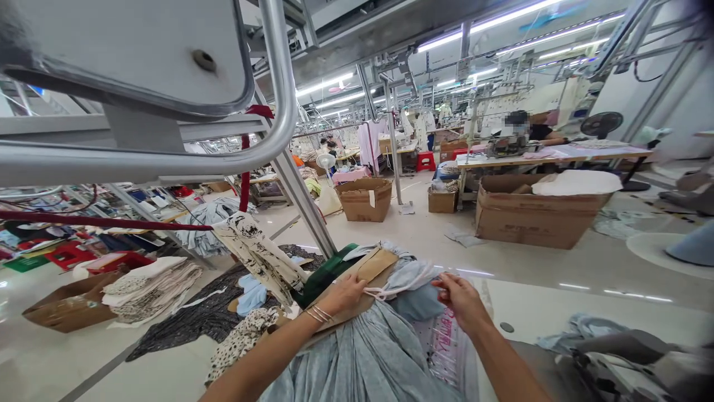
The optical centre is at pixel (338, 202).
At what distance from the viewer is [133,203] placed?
1589 millimetres

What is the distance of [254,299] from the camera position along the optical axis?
1527 millimetres

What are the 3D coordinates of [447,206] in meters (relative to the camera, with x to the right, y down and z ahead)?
(1.257, 0.062, 2.033)

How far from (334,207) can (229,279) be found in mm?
1689

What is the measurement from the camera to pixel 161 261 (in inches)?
83.13

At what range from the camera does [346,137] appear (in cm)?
461.9

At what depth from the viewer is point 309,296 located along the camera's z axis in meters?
0.628

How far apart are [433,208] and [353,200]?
3.146ft

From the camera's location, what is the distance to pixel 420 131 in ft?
13.601

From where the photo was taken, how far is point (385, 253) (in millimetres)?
618

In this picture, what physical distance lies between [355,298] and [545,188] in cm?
204.4

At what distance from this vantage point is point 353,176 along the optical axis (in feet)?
10.434

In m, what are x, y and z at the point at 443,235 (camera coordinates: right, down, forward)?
(1.098, 0.463, 1.830)

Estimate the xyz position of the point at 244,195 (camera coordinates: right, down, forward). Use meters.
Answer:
(-0.249, -0.022, 0.465)

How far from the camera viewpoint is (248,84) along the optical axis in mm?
161

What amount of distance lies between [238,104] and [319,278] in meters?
0.745
